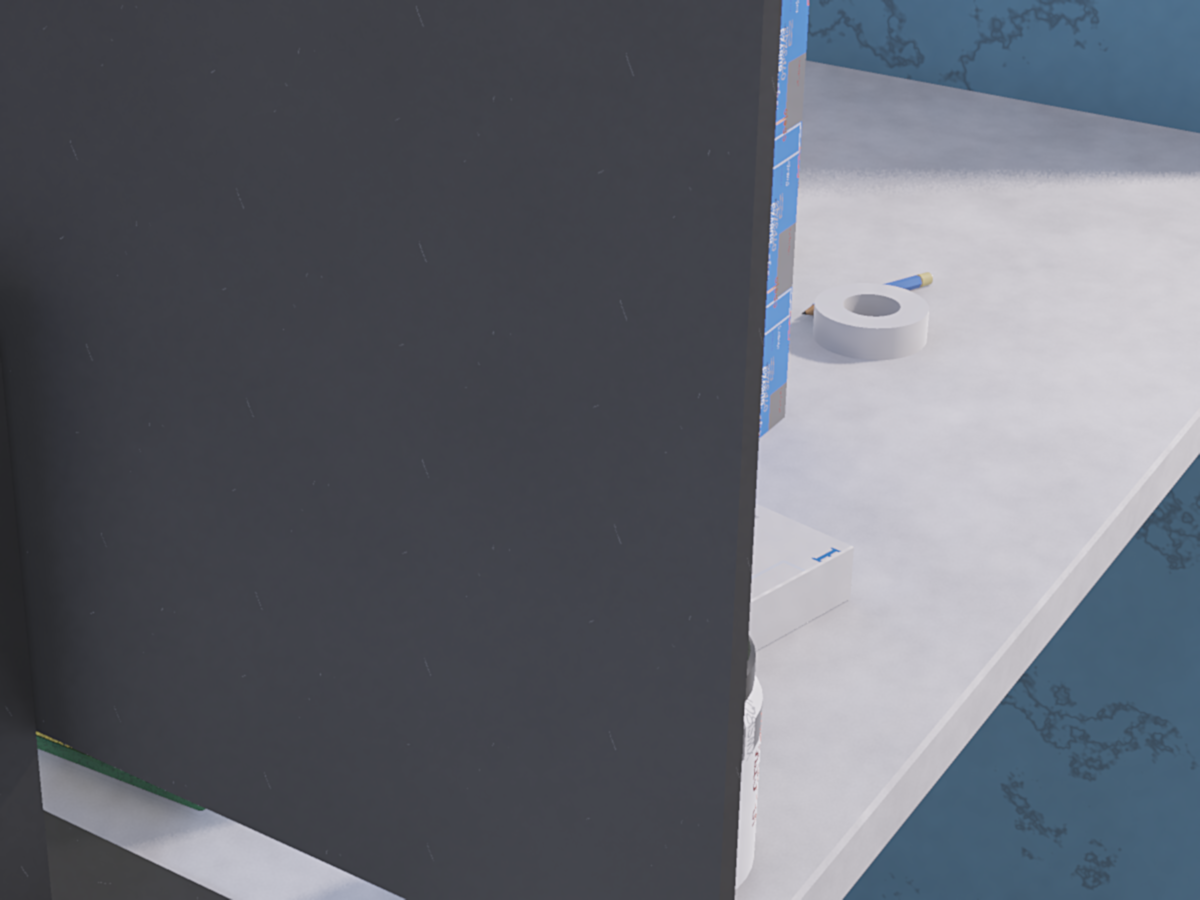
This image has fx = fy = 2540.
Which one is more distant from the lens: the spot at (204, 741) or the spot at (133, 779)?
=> The spot at (133, 779).
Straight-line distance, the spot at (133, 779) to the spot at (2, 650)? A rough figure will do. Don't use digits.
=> Nine inches.
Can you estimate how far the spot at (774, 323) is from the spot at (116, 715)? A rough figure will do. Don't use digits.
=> Twenty-two inches.
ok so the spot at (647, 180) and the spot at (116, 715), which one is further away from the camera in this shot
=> The spot at (116, 715).
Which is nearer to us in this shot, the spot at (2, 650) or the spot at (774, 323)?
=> The spot at (2, 650).
